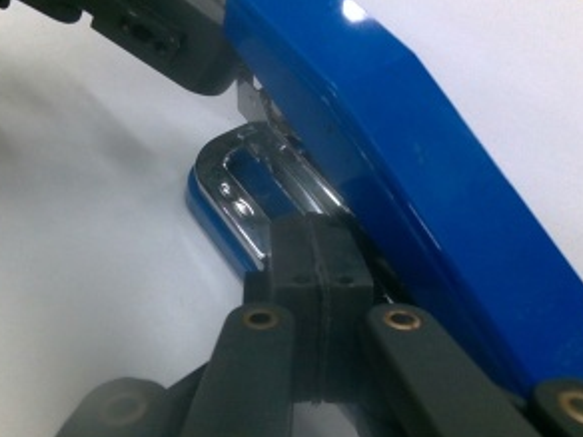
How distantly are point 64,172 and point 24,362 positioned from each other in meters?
0.067

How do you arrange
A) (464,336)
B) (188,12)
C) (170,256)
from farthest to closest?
1. (170,256)
2. (188,12)
3. (464,336)

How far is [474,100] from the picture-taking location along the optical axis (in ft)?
0.589

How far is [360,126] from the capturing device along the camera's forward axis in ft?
0.249

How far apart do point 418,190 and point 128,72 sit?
14.8cm

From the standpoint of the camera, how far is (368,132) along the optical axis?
76 mm

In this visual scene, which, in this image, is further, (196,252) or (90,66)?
(90,66)

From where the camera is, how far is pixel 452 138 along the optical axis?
86 millimetres

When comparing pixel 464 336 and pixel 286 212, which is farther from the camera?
pixel 286 212

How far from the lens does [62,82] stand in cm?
17.6

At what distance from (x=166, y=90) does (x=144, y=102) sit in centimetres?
1.1

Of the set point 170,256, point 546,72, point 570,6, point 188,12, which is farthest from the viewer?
point 570,6

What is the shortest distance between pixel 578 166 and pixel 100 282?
0.541ft

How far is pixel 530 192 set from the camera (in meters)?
0.151

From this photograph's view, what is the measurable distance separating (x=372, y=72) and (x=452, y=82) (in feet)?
0.396

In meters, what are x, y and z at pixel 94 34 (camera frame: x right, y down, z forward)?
(-0.093, -0.087, 0.199)

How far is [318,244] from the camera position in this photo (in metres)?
0.084

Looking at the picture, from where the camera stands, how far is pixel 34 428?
9.8cm

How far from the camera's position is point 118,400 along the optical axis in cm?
5.3

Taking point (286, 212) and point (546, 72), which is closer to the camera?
point (286, 212)

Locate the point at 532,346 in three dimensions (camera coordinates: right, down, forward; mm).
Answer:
(38, 20, 71)

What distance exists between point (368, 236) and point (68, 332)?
0.275 ft

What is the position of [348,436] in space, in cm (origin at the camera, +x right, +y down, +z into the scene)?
(1.3, 5.0, 10.0)
